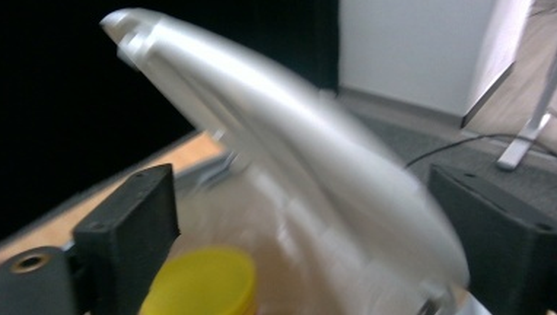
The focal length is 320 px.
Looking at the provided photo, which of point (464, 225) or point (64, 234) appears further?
point (64, 234)

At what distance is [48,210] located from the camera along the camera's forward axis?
1.068 m

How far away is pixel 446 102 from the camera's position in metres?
1.630

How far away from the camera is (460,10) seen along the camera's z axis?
1.374 m

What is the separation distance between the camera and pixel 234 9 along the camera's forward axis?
128.0 centimetres

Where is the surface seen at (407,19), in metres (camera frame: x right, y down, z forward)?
(0.610, -0.652, 1.518)

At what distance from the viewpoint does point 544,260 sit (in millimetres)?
62

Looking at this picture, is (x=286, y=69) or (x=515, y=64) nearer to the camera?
(x=286, y=69)

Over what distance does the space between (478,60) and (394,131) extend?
0.479 m

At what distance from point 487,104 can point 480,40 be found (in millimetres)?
514

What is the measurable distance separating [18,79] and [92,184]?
417mm

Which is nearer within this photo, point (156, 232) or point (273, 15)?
point (156, 232)

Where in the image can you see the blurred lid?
(276, 113)

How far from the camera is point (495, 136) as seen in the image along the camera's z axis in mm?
1547

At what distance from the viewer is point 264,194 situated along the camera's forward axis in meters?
0.231

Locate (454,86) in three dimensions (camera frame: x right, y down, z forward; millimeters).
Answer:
(857, -345, 1566)

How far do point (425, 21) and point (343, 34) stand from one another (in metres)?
0.425

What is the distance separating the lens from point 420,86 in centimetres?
166.5

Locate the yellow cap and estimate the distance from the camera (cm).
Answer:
[199, 290], 18.3 cm
